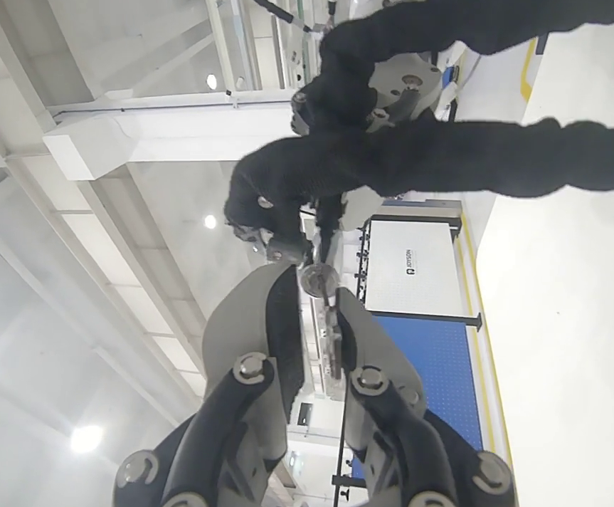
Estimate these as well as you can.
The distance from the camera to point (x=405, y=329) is 9.8 ft.
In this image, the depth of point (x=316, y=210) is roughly 0.5 ft.
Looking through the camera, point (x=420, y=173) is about 0.3 ft away.
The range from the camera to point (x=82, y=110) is 12.7 ft.
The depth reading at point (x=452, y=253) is 11.9 ft.
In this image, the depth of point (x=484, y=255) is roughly 2.4 ft.
